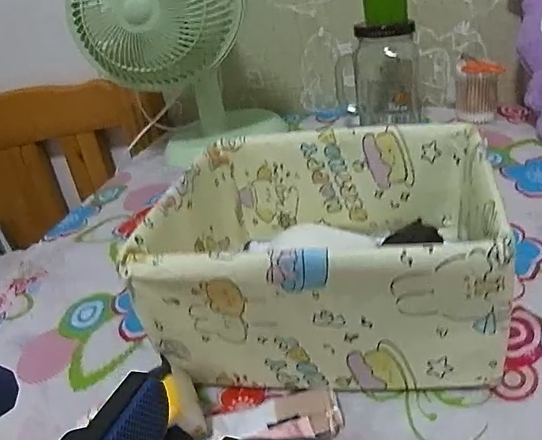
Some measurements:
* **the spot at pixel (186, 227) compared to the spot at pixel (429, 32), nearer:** the spot at pixel (186, 227)
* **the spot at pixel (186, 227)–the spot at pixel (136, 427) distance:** 0.213 metres
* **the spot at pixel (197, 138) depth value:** 0.645 metres
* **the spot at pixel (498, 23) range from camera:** 0.571 metres
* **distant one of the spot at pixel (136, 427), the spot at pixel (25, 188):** the spot at pixel (25, 188)
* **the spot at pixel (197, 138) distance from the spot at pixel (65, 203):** 0.468 metres
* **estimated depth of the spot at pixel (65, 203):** 0.964 metres
